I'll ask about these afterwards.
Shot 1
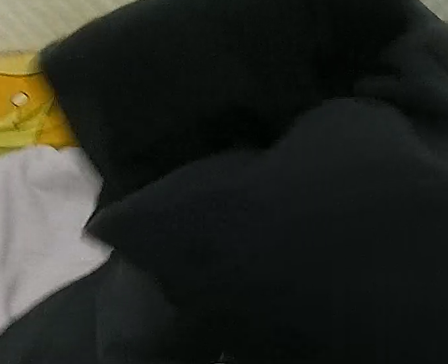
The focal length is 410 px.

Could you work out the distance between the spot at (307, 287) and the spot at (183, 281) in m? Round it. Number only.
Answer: 0.03
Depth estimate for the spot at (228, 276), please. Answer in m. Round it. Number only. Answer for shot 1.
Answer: 0.08
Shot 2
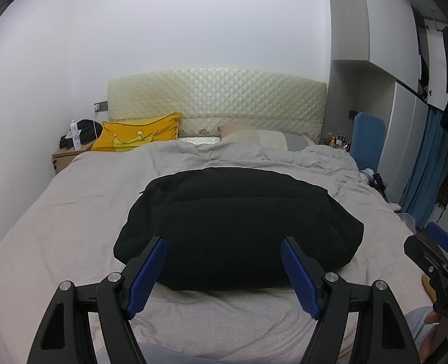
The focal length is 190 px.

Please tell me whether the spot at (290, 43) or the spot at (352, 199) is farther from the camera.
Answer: spot at (290, 43)
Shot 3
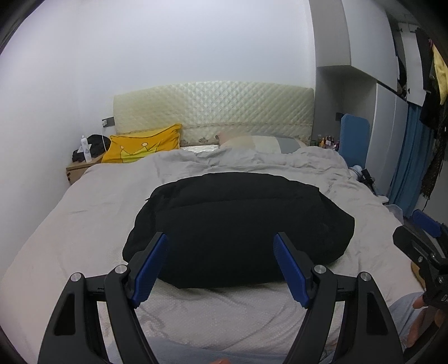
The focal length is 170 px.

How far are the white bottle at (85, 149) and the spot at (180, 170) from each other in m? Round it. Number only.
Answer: 0.92
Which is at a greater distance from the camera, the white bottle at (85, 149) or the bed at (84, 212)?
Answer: white bottle
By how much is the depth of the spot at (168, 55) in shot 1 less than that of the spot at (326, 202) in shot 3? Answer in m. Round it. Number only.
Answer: 0.31
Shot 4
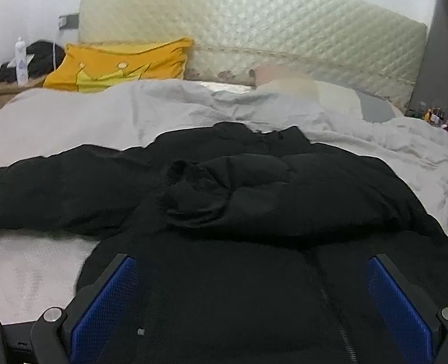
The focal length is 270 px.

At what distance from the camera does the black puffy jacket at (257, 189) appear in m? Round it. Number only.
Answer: 0.35
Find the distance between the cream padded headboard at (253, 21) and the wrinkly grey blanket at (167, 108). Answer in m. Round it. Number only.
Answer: 0.67
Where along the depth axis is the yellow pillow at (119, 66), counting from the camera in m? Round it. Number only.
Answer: 0.98
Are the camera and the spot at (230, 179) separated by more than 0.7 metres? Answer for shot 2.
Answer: no
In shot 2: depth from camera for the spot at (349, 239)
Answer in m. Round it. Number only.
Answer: 0.35
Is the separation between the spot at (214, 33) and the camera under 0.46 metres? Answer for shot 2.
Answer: no
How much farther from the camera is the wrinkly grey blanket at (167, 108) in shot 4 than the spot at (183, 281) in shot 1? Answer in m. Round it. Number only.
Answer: 0.60
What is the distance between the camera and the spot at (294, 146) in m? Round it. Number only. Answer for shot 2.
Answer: 1.08
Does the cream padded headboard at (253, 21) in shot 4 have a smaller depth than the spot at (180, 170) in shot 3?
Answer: no
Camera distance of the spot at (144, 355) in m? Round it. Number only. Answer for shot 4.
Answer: 0.20
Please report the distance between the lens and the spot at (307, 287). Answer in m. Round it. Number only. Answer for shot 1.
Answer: 0.08
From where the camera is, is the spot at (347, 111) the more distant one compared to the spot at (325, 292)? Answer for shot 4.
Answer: yes
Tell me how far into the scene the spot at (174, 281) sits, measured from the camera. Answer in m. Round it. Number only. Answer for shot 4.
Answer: 0.28
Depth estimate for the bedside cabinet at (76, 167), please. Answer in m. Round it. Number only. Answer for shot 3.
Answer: 1.05
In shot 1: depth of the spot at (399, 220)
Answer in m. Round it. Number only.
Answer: 0.08
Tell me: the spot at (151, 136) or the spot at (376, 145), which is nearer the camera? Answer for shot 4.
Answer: spot at (151, 136)
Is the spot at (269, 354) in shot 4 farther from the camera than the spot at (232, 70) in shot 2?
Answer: no
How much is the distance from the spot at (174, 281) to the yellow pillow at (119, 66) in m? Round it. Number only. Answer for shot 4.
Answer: 0.99
